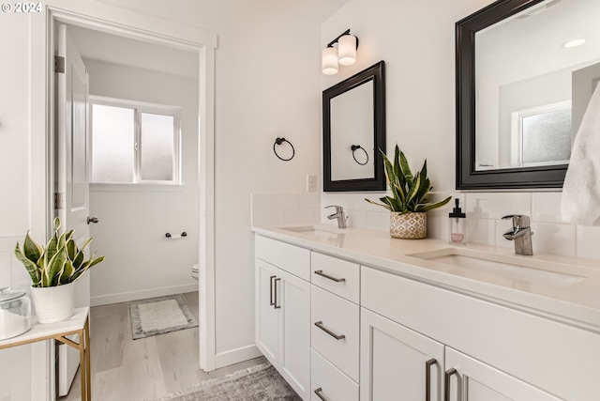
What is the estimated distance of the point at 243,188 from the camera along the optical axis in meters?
1.98

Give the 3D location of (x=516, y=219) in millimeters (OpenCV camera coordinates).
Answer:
(746, 65, 1037)

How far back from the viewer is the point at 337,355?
3.94 ft

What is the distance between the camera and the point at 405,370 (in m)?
0.91

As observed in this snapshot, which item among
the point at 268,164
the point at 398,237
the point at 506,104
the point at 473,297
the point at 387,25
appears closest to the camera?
the point at 473,297

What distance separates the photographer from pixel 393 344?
960 millimetres

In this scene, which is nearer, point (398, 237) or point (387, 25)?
point (398, 237)

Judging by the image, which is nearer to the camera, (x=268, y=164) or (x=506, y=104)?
(x=506, y=104)

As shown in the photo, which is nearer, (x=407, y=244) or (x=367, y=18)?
(x=407, y=244)

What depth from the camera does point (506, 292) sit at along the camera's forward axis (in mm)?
660

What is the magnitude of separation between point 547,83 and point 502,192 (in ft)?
1.36

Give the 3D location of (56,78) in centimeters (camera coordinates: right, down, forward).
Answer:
(-126, -63, 156)

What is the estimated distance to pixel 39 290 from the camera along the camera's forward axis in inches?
50.5

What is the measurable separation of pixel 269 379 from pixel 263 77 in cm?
191

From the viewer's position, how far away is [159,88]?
319cm

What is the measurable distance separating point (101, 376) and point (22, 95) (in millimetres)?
1577

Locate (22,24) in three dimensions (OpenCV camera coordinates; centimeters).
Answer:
(-130, -82, 141)

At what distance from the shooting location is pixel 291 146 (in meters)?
2.15

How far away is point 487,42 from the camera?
1.24 metres

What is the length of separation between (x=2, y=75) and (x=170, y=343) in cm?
185

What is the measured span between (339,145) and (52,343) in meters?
1.95

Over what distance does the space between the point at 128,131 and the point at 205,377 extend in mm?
2521

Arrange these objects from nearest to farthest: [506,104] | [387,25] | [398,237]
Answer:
[506,104]
[398,237]
[387,25]
